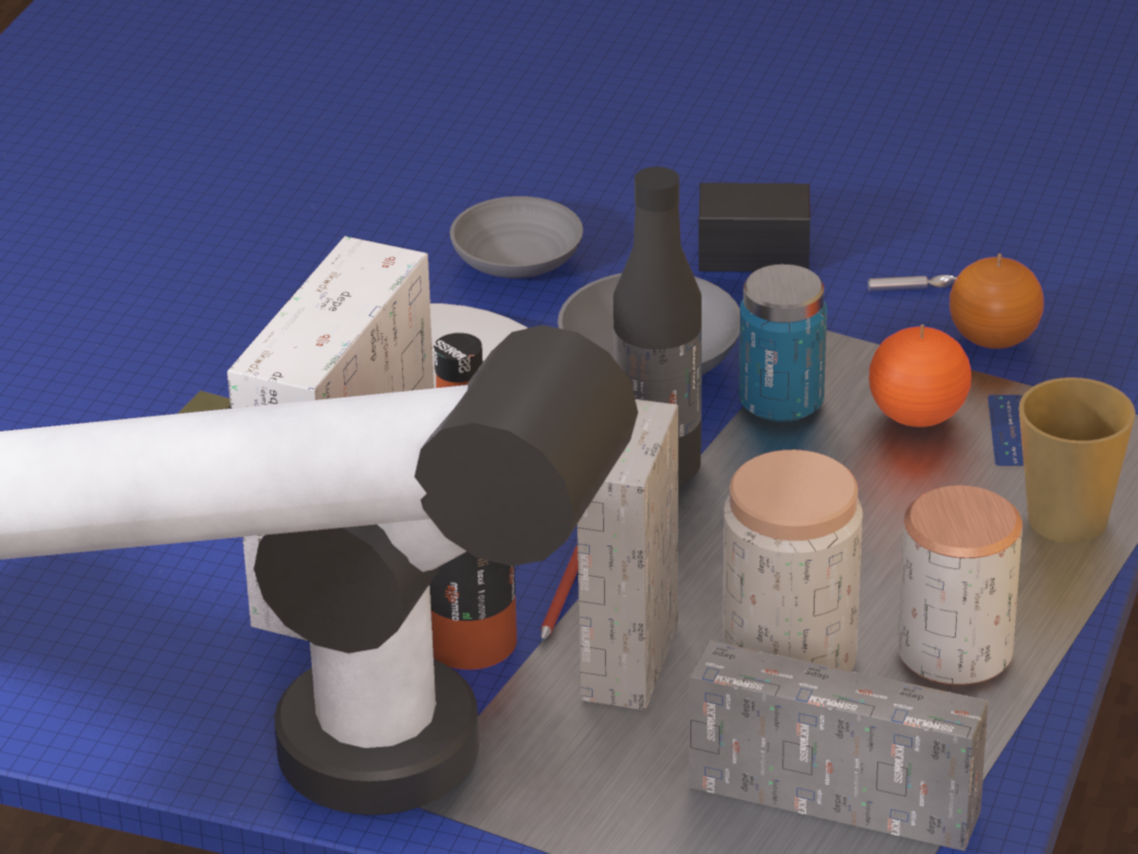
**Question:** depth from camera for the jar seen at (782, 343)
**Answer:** 234 cm

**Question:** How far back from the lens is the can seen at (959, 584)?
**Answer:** 209 cm

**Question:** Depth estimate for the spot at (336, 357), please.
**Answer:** 210 cm

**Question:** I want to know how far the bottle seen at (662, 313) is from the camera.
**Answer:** 225 cm

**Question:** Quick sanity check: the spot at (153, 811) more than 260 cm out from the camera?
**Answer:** No

